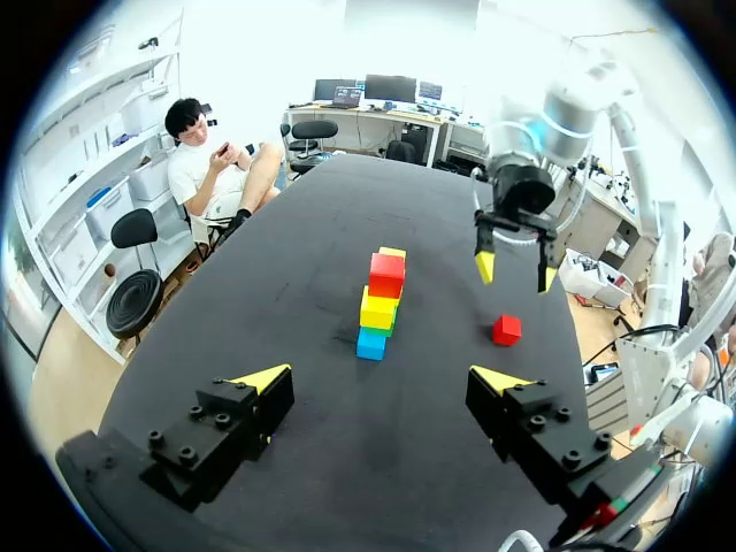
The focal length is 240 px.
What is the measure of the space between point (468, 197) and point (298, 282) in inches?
20.23

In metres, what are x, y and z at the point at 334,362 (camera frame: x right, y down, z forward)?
(-0.053, 0.096, 0.272)

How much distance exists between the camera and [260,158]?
3.033 ft

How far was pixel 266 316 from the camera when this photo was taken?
0.304 m

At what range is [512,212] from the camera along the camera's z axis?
0.301m

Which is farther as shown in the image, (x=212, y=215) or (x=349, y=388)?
(x=212, y=215)

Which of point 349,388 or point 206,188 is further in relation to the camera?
point 206,188

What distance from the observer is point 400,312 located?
13.08 inches

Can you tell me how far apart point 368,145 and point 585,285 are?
9.405 feet

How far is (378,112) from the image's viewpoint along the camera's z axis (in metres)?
2.034

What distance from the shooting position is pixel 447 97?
2163 mm

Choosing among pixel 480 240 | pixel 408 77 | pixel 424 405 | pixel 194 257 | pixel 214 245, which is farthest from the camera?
pixel 408 77

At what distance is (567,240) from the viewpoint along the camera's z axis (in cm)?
154.7

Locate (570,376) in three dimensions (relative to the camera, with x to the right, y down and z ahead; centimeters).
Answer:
(29.8, 14.8, 26.6)

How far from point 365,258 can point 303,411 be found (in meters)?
0.258

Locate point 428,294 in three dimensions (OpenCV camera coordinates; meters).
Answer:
(0.074, 0.020, 0.359)

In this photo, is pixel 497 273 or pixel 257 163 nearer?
pixel 497 273

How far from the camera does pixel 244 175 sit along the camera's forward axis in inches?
41.98

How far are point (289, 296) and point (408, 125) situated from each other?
95.18 inches

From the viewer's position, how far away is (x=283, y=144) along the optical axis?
2061 mm

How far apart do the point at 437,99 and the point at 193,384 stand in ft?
10.373

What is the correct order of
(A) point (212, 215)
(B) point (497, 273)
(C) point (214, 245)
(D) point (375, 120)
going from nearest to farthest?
(B) point (497, 273), (A) point (212, 215), (C) point (214, 245), (D) point (375, 120)

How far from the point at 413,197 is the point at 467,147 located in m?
2.396
